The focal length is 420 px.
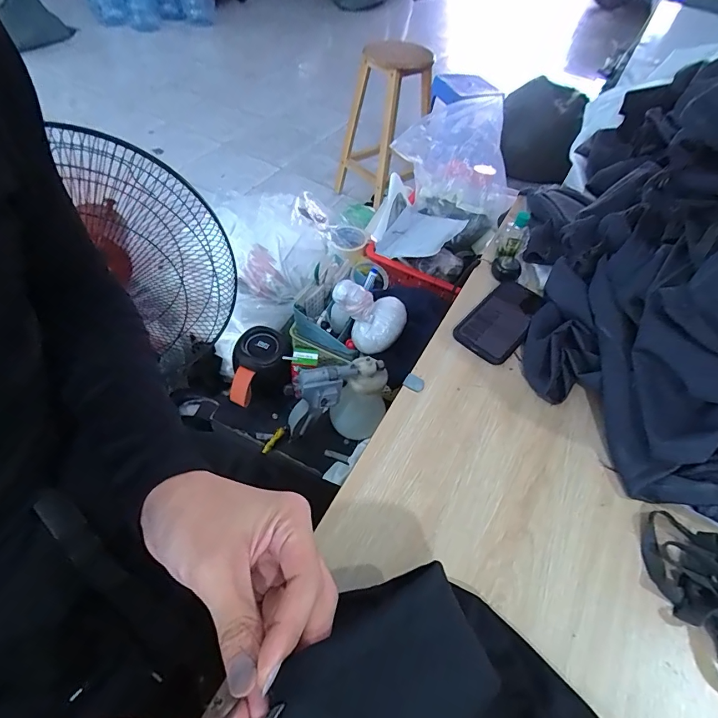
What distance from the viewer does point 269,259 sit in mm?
1302

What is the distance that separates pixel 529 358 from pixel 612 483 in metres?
0.168

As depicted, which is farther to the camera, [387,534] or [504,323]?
[504,323]

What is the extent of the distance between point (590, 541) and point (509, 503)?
0.083 m

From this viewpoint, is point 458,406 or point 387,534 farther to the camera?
point 458,406

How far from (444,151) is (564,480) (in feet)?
3.206

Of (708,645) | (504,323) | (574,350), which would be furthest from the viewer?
(504,323)

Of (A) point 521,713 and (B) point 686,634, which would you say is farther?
(B) point 686,634

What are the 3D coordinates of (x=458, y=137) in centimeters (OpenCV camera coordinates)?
(26.6, -59.2, 111.1)

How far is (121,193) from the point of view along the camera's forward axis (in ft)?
2.083

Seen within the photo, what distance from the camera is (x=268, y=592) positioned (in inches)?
10.37

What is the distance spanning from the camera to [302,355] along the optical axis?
0.817 meters

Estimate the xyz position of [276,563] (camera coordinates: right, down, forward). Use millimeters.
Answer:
(-54, 132, 269)

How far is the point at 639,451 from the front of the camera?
461 mm

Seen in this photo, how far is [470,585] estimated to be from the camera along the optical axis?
379 mm

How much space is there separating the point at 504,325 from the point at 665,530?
0.953 feet

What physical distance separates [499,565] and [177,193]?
650mm

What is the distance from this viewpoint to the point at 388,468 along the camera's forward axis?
17.35 inches

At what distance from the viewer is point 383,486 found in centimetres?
42.8

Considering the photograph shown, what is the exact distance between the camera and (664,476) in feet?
1.450

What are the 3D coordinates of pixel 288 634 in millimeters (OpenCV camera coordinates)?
(-36, 142, 215)

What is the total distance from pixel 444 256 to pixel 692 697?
2.630 feet

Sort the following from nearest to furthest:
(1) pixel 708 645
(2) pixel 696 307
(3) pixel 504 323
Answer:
(1) pixel 708 645 → (2) pixel 696 307 → (3) pixel 504 323
